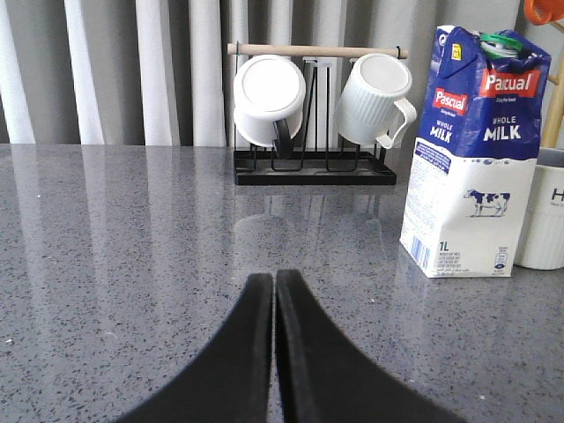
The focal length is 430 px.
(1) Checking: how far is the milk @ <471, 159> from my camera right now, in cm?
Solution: 32.8 centimeters
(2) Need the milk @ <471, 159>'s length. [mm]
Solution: 194 millimeters
